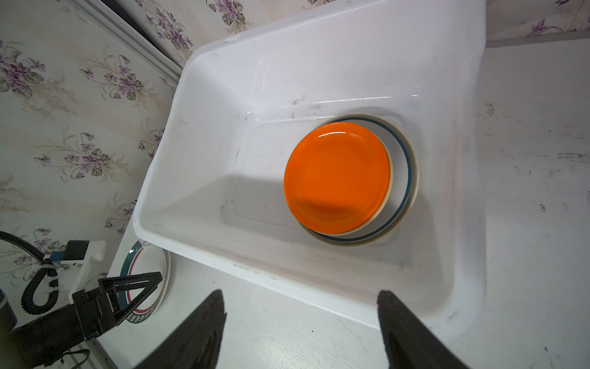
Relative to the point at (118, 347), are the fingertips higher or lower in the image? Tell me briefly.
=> In the image, the fingertips appear higher than the point at (118, 347).
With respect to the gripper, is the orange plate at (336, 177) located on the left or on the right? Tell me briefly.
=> Hmm, right.
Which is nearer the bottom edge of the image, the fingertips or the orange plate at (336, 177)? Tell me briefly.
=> The fingertips are nearer the bottom of the image than the orange plate at (336, 177).
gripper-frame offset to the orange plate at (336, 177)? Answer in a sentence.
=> It's 5.5 cm to the right, 3.7 cm down and 20.6 cm forward.
